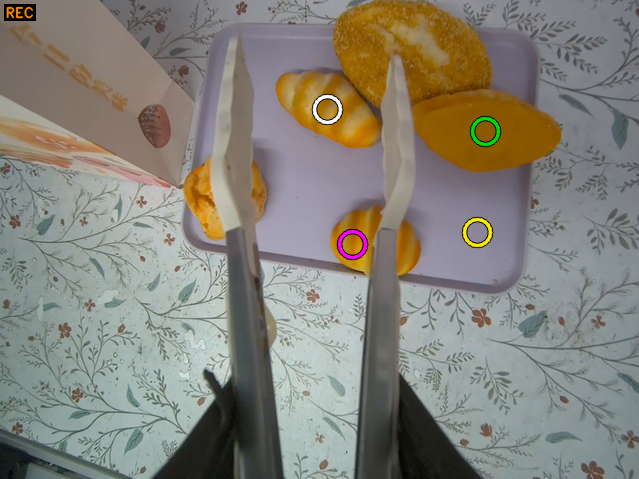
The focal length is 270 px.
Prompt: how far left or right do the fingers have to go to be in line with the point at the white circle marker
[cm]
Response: Right: 1.4 centimeters

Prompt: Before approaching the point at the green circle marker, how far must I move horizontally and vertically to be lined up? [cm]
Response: Right: 15.8 centimeters, then up: 5.5 centimeters

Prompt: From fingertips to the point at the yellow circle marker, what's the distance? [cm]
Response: Roughly 26.4 centimeters

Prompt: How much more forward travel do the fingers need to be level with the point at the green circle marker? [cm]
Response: Roughly 19.8 centimeters

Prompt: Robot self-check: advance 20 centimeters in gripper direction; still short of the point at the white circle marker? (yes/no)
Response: Yes

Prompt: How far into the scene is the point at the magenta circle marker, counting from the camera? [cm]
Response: Roughly 26.4 centimeters

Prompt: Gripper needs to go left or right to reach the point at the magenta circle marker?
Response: Right

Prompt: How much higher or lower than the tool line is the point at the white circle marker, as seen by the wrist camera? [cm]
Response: Up: 7.0 centimeters

